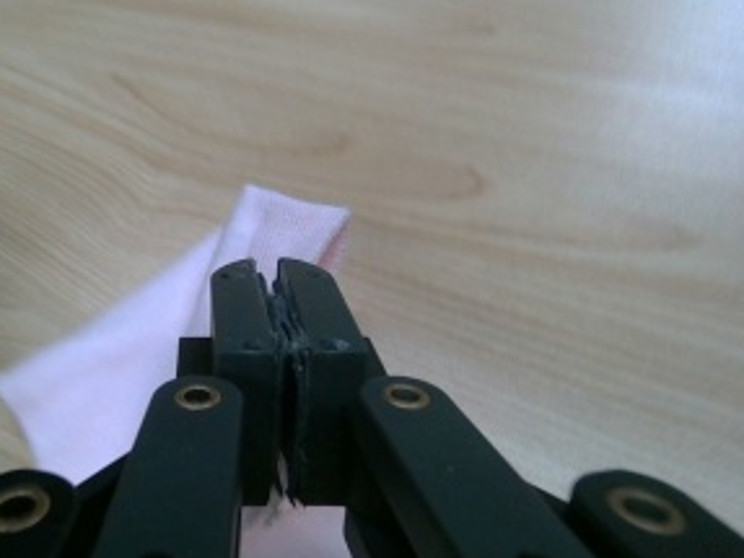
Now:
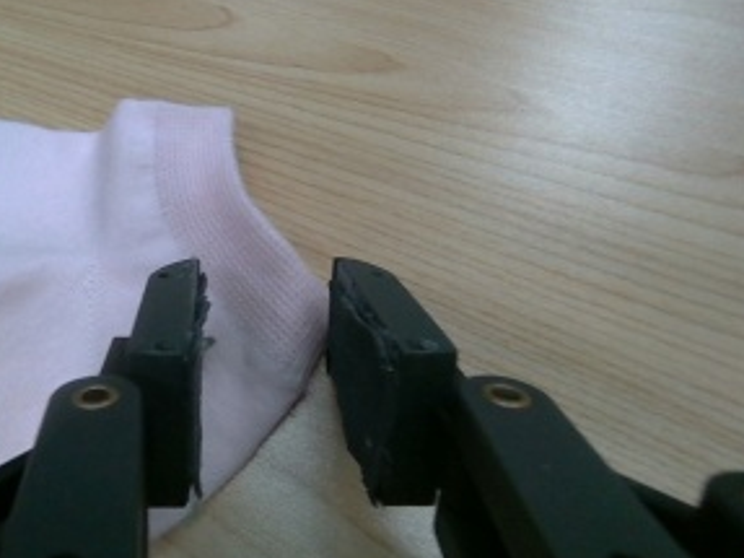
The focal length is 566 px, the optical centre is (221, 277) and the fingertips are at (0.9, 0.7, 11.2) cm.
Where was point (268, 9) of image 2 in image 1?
[519, 168]
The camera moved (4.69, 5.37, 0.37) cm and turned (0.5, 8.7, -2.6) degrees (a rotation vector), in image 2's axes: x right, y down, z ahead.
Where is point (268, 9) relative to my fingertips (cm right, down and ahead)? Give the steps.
In image 1: (519, 168)
Lens distortion: small
Corrected for the turn = (519, 168) rotated by (-0.5, -8.7, 2.6) degrees = (420, 191)
Disparity in y = 191 - 9 = 182 px
Pixels from centre = 191 - 277 = -86 px
Depth = (focal length × move down - pixels from centre × move ahead) / disparity = (566 × 5.37 - (-86) × 0.37) / 182 = (3039.42 - (-31.82)) / 182 = 3071.24 / 182 = 16.9 cm
Right of the camera = (x - centre x) × depth / focal length = (268 - 221) × 16.9 / 566 = 1.4 cm
Down from the camera = (y - centre y) × depth / focal length = (9 - 277) × 16.9 / 566 = -8.0 cm
From the fingertips = (right, down, depth) - fingertips = (1.4, -8.0, 16.9) - (0.9, 0.7, 11.2) = (0.5, -8.7, 5.7) cm
Is that point where the fingertips would close? no
